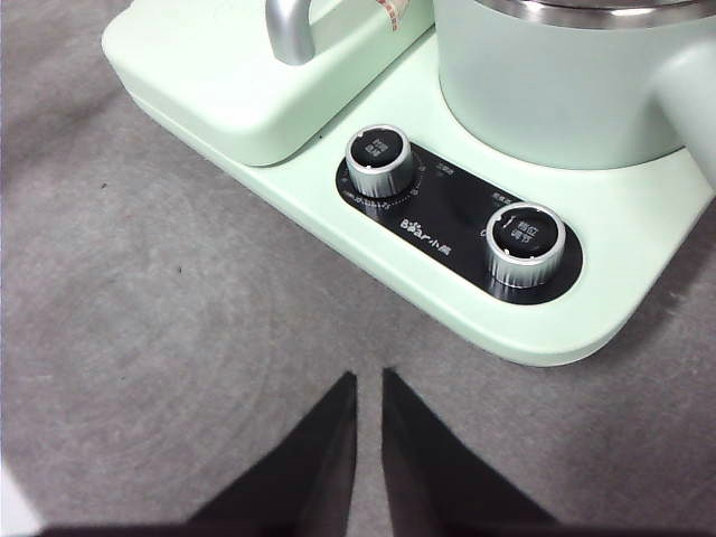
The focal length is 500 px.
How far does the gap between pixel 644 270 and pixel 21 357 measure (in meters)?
0.358

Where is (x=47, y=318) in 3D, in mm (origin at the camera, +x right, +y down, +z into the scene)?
(-210, 34, 333)

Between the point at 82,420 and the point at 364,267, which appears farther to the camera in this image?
the point at 82,420

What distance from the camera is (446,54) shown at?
0.257 metres

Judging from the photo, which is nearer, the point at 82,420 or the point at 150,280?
the point at 82,420

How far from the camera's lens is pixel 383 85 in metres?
0.306

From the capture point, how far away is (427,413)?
0.322ft

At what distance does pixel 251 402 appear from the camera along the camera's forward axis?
0.280 m

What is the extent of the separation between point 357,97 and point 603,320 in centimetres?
18.7

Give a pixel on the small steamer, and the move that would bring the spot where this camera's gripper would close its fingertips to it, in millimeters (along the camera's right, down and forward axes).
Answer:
(561, 91), offset (80, -103, 89)

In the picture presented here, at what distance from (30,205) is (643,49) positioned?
0.416 m

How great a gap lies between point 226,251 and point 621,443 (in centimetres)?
25.2

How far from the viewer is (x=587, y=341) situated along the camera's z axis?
21.0 centimetres

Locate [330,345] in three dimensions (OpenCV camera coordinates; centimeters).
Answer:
(-2.1, 4.5, 28.9)

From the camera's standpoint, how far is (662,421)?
0.789ft

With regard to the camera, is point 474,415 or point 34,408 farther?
point 34,408

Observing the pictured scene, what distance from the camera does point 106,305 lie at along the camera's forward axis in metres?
0.330

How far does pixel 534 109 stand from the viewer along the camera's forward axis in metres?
0.228
